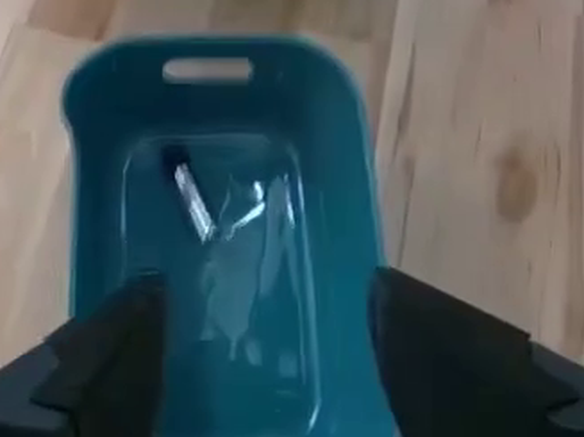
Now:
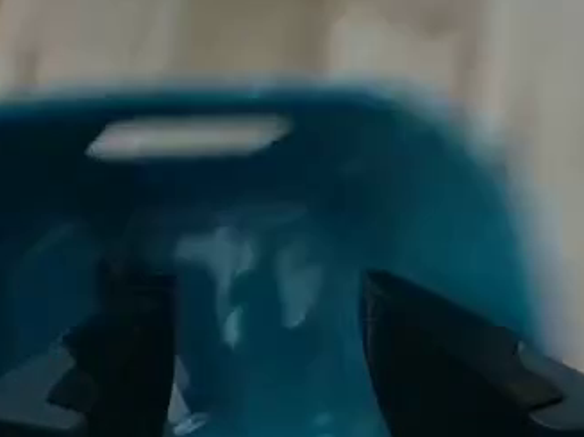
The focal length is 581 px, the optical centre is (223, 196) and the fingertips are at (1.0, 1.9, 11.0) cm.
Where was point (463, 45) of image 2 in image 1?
[378, 45]
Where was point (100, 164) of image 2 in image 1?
[167, 84]
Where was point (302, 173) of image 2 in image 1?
[271, 100]
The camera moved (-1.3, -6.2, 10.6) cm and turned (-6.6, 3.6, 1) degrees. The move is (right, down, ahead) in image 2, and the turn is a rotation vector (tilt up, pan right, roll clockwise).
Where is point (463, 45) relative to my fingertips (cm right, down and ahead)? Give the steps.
Match in image 1: (378, 45)
Lens distortion: small
With the camera's turn undone = (378, 45) rotated by (6.6, -3.6, -1) degrees = (341, -29)
Shift in x = 341 - 463 = -122 px
Pixels from centre = 341 - 223 = 118 px
Depth = (focal length × move right - pixels from centre × move ahead) / shift = (581 × (-1.3) - 118 × 10.6) / (-122) = (-755.3 - 1250.8) / (-122) = -2006.1 / (-122) = 16.4 cm
Right of the camera = (x - centre x) × depth / focal length = (463 - 223) × 16.4 / 581 = 6.8 cm
Down from the camera = (y - centre y) × depth / focal length = (45 - 196) × 16.4 / 581 = -4.3 cm
From the fingertips = (right, down, depth) - fingertips = (6.8, -4.3, 16.4) - (1.0, 1.9, 11.0) = (5.8, -6.2, 5.4) cm
Between the fingers? no
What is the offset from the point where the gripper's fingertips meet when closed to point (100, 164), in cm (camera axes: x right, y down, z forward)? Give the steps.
Match in image 1: (167, 84)
Lens distortion: small
With the camera's turn undone = (167, 84) rotated by (6.6, -3.6, -1) degrees = (125, 13)
Shift in y = 13 - 164 = -151 px
Pixels from centre = 13 - 196 = -183 px
Depth = (focal length × move down - pixels from centre × move ahead) / shift = (581 × (-6.2) - (-183) × 10.6) / (-151) = (-3602.2 - (-1939.8)) / (-151) = -1662.4 / (-151) = 11.0 cm
Right of the camera = (x - centre x) × depth / focal length = (100 - 223) × 11.0 / 581 = -2.3 cm
Down from the camera = (y - centre y) × depth / focal length = (164 - 196) × 11.0 / 581 = -0.6 cm
From the fingertips = (right, down, depth) - fingertips = (-2.3, -0.6, 11.0) - (1.0, 1.9, 11.0) = (-3.3, -2.5, 0.0) cm
Between the fingers? no
